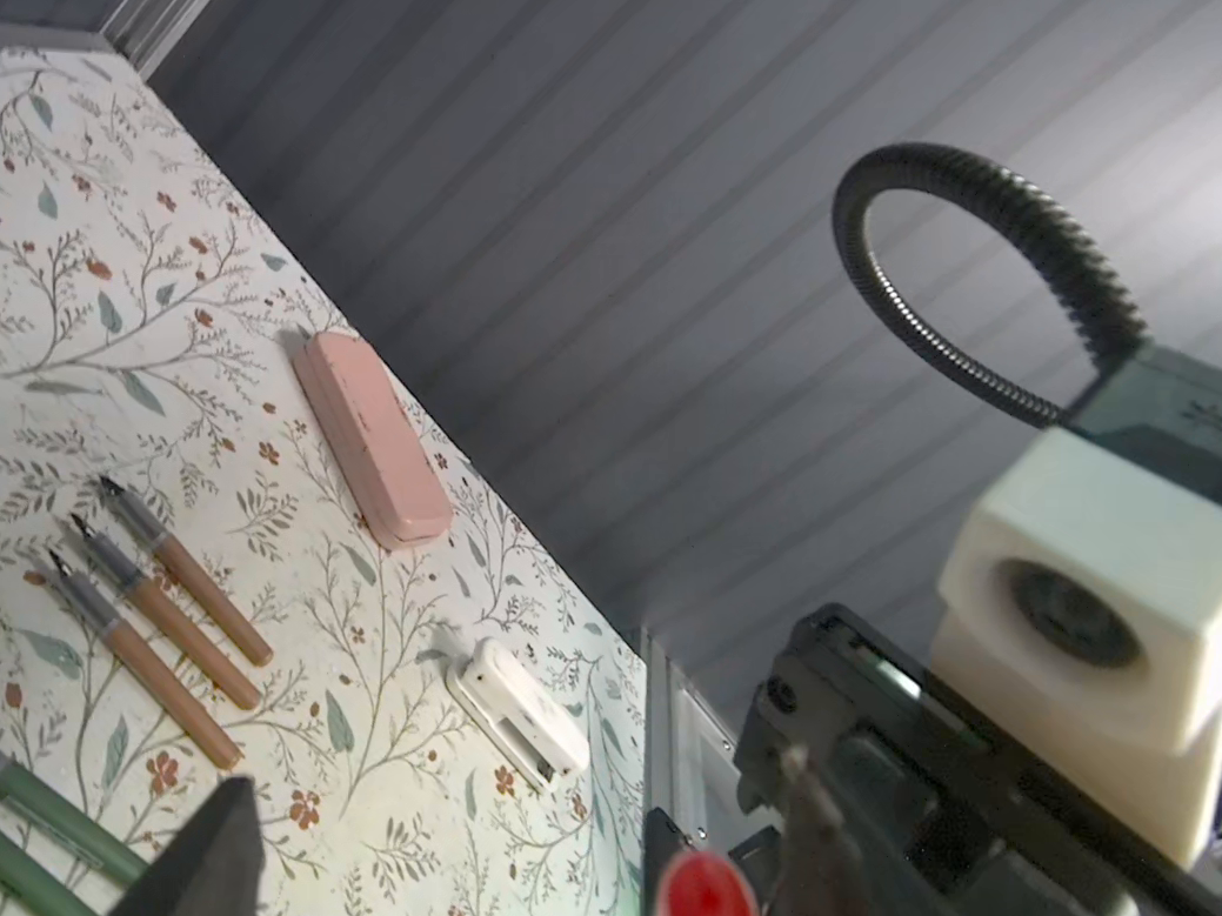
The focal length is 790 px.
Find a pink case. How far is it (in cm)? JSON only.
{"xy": [341, 369], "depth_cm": 58.6}
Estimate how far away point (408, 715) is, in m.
0.472
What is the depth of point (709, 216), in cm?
68.8
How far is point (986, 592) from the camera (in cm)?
11.9
